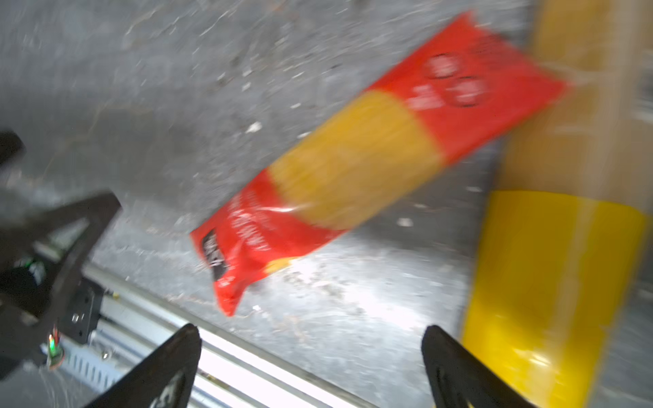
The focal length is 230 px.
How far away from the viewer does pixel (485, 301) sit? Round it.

approximately 16 centimetres

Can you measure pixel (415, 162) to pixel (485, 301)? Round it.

approximately 10 centimetres

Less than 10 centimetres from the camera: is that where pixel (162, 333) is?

no

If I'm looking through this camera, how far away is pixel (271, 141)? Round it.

approximately 22 centimetres

